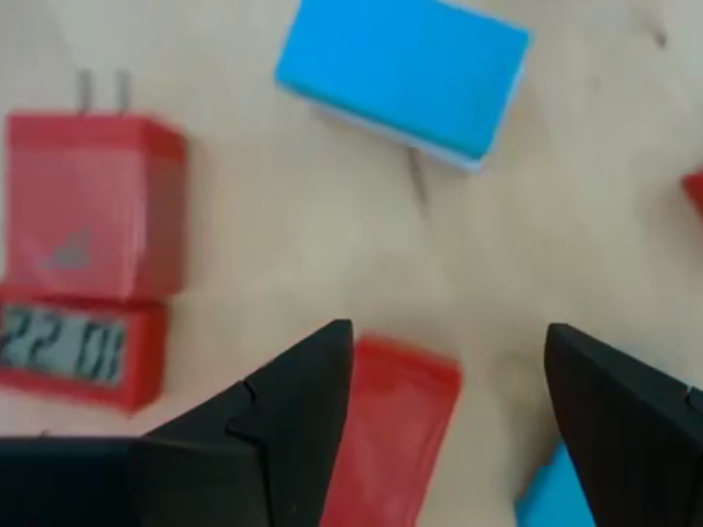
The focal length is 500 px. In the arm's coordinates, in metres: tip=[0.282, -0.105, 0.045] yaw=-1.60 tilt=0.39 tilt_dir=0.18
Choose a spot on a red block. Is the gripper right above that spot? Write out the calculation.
Red block: pixel (395, 434)
Spot straight below the gripper: (447, 319)
Error right in the picture ≈ -0.016 m
Error up in the picture ≈ -0.032 m
Picture right, in the arm's axes = (cos(yaw), sin(yaw)) = (cos(-1.60), sin(-1.60)) = (-0.029, -1.000)
Picture up, in the arm's axes = (-sin(yaw), cos(yaw)) = (1.000, -0.029)
Move = error right · picture right + error up · picture up = -0.016 · (-0.029, -1.000) + (-0.032) · (1.000, -0.029) = (-0.032, 0.017) m
New position = tip + move = (0.282, -0.105) + (-0.032, 0.017) = (0.250, -0.088) m
Distance to move = √((-0.032)² + 0.017²) = 0.036 m
Lined up (within 0.02 m)? 0.036 ≥ 0.02, so no
